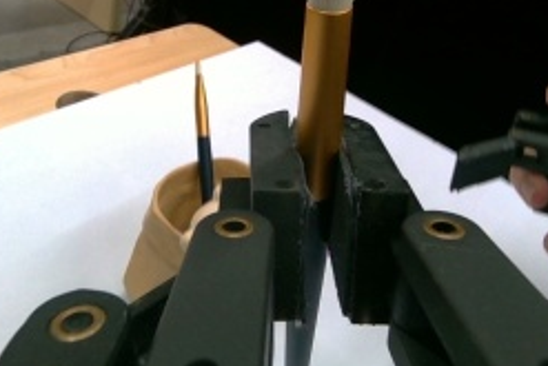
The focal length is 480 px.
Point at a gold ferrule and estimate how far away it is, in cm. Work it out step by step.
Pixel: (327, 36)
Opposite edges: (314, 196), (328, 12)
Apparent size = sqrt((328 - 314)**2 + (196 - 12)**2) = 185 px
Real size ~ 3.6 cm
Distance from the camera = focal length * real size / apparent size = 480 * 3.6 / 185 = 9.3 cm
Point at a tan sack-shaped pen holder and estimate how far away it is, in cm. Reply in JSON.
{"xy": [169, 245], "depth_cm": 23.3}
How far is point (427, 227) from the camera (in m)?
0.074
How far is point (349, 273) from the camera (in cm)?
8.5
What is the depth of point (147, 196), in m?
0.354
